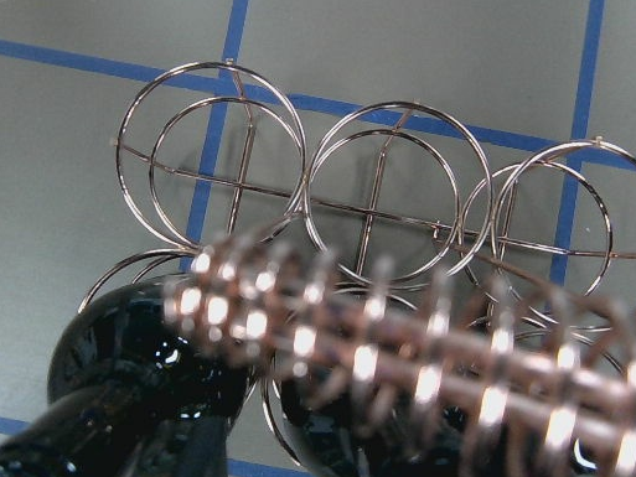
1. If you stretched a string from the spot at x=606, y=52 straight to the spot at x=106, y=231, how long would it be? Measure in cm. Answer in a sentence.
A string stretched from the spot at x=606, y=52 to the spot at x=106, y=231 would measure 35.0 cm.
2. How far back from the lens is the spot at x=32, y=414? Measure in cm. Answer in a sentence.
From where the picture was taken, the spot at x=32, y=414 is about 36.6 cm away.
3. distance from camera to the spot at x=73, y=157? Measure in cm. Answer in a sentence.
Relative to the camera, the spot at x=73, y=157 sits at a depth of 37.2 cm.
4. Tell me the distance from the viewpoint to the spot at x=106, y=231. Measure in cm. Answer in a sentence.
The range from the camera to the spot at x=106, y=231 is 37.0 cm.
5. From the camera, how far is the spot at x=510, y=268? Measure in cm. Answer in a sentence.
In camera coordinates, the spot at x=510, y=268 has a depth of 36.8 cm.
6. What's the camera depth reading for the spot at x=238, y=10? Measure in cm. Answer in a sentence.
Along the camera's viewing axis, the spot at x=238, y=10 is 37.6 cm out.
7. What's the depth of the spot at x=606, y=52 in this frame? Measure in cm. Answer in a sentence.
The range from the camera to the spot at x=606, y=52 is 37.8 cm.
